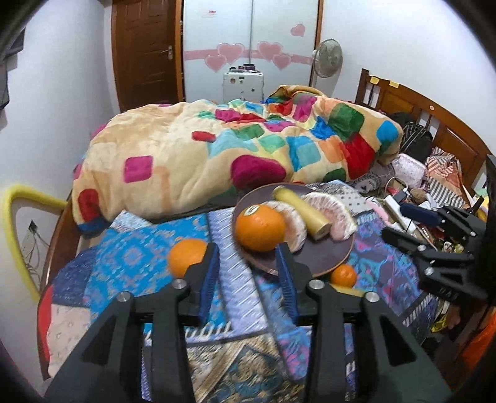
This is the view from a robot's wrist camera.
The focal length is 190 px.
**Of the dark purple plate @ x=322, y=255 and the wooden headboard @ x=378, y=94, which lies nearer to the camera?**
The dark purple plate.

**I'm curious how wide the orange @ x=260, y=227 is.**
~66 millimeters.

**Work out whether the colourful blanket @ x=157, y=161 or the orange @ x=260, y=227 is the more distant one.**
The colourful blanket.

